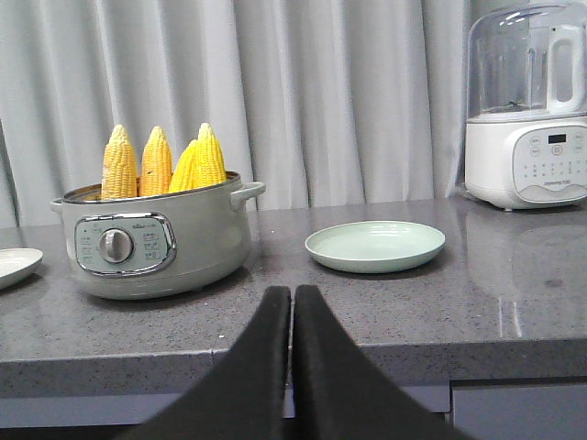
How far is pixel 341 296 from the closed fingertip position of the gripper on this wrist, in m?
0.425

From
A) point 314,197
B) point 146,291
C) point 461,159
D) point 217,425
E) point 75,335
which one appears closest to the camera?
point 217,425

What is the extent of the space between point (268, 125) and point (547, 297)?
697mm

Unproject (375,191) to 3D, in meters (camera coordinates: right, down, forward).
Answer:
(0.190, -0.034, 1.046)

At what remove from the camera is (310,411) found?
71mm

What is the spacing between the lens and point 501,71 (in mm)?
885

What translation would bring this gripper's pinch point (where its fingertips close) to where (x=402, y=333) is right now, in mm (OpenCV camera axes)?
(105, 93, 318)

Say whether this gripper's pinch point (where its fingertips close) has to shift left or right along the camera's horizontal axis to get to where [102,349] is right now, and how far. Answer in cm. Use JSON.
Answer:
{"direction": "left", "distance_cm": 19.2}

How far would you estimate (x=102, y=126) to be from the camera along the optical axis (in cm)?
106.8

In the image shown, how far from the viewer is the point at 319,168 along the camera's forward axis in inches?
41.45

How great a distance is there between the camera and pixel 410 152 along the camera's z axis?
3.308ft

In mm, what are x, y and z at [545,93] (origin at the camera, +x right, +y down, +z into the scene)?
(459, -204, 836)

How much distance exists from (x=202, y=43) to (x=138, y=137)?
0.261 meters

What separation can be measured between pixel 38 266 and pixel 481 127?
83.4cm

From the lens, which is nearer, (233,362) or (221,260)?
(233,362)

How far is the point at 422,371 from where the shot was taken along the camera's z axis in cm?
42.7

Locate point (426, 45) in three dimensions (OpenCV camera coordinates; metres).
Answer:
(0.285, -0.345, 0.981)

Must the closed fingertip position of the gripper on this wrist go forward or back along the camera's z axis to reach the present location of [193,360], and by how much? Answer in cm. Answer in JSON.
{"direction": "forward", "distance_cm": 32.0}

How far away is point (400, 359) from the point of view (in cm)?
42.5

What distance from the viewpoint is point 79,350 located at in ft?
1.524

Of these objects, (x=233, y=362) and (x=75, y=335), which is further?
(x=75, y=335)

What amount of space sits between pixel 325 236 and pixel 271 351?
2.085 ft

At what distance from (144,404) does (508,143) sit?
0.699 m

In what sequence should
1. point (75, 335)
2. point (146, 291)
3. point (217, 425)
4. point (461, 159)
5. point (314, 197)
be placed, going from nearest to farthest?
point (217, 425) < point (75, 335) < point (146, 291) < point (461, 159) < point (314, 197)

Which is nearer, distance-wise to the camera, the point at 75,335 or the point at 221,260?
the point at 75,335

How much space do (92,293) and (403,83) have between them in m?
0.737

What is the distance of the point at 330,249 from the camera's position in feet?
2.251
